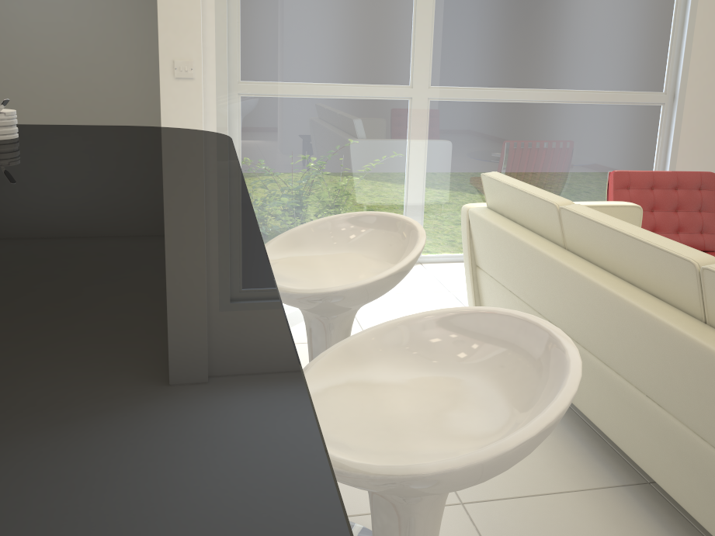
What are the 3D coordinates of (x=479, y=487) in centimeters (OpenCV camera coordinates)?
(42, 75, 242)

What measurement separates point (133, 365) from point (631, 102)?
5218 mm

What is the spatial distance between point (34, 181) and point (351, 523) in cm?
150

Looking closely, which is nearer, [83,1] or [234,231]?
[234,231]

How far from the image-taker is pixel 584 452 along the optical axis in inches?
105

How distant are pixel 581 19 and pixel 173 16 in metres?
2.80

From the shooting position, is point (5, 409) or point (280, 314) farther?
point (280, 314)

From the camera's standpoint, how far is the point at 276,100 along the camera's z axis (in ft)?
14.8

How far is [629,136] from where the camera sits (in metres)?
5.11

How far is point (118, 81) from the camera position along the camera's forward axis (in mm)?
7987

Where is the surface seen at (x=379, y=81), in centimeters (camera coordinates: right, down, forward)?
(15, -127, 460)

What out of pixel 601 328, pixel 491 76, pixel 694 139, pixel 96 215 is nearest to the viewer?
pixel 96 215

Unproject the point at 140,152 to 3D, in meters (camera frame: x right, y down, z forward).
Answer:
(-0.46, -0.25, 1.46)

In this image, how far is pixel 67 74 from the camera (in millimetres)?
7851

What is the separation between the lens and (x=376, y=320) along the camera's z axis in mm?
3907

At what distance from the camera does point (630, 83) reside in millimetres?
4990

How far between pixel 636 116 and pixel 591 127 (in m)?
0.37

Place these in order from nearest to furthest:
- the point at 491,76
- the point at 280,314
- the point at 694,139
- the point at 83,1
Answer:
1. the point at 280,314
2. the point at 491,76
3. the point at 694,139
4. the point at 83,1

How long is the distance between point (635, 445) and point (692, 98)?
371cm

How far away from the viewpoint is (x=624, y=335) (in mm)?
2165

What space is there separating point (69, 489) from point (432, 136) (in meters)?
4.63

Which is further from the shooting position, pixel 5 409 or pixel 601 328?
pixel 601 328

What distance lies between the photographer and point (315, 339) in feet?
5.75
